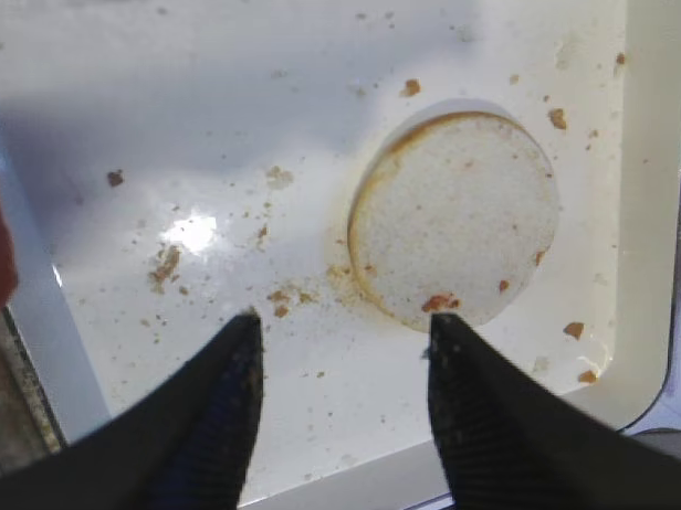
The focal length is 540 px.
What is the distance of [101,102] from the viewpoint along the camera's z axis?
17.5cm

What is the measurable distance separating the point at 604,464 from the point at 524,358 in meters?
0.21

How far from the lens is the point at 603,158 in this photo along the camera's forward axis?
9.23 inches

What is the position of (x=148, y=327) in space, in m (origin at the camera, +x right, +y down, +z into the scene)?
(-0.073, 0.027, 0.208)

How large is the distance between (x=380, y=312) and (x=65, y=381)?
0.12 metres

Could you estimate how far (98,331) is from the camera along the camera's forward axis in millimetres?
204

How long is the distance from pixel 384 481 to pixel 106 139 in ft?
0.62

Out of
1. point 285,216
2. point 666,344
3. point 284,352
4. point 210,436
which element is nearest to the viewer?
point 210,436

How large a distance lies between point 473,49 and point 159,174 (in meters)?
0.12

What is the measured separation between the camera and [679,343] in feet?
0.84

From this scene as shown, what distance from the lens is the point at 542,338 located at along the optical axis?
0.26 m

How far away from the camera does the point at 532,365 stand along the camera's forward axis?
26.8 centimetres

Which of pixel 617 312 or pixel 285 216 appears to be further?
pixel 617 312

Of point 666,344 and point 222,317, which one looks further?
point 666,344

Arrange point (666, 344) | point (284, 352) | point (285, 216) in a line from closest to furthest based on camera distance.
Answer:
point (285, 216), point (284, 352), point (666, 344)

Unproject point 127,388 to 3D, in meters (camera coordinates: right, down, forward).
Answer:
(-0.083, 0.052, 0.215)

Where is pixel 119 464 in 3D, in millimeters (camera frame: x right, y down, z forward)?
(-26, 24, 65)

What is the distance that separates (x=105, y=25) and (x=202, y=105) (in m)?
0.04

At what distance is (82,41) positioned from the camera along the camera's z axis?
0.17 m

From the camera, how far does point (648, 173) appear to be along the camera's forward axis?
23.0 centimetres

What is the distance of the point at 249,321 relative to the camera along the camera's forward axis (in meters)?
0.11
